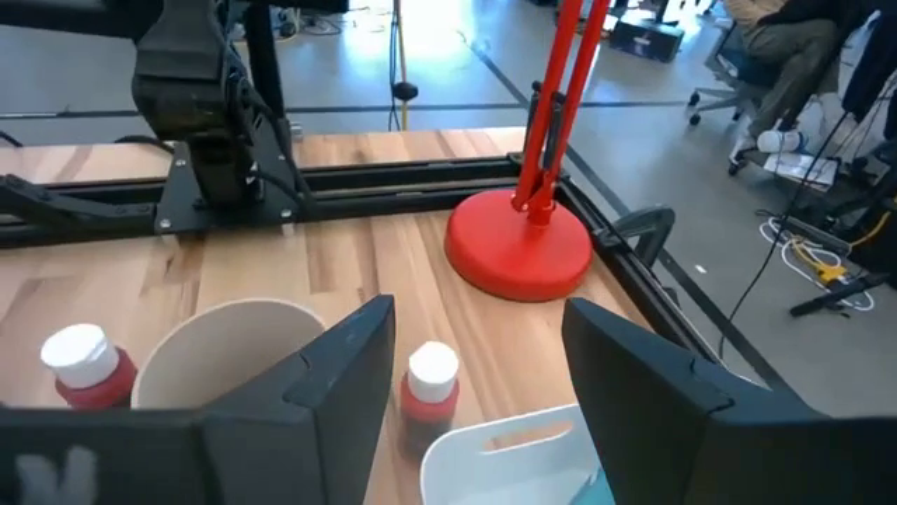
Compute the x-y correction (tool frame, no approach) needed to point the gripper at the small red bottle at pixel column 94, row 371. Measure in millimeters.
Left: 192 mm, down: 82 mm
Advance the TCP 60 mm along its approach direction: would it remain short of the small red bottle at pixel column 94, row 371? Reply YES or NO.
YES
